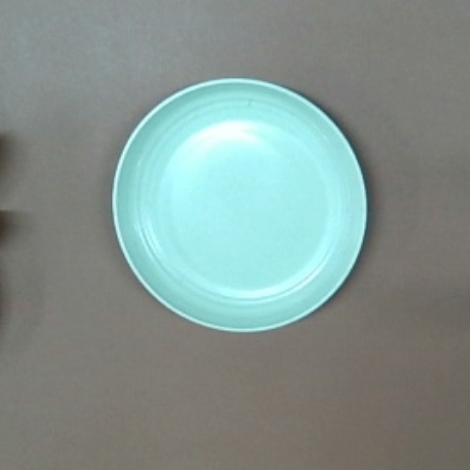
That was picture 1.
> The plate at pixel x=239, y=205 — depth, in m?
Roughly 0.532 meters from the viewpoint.
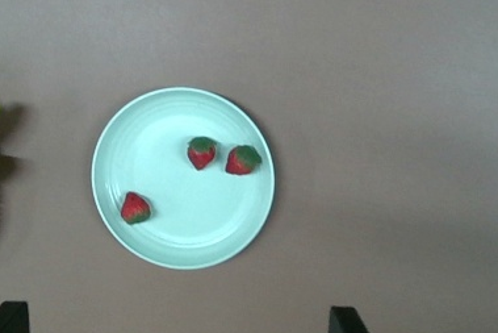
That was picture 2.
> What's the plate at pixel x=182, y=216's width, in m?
Probably around 0.200 meters.
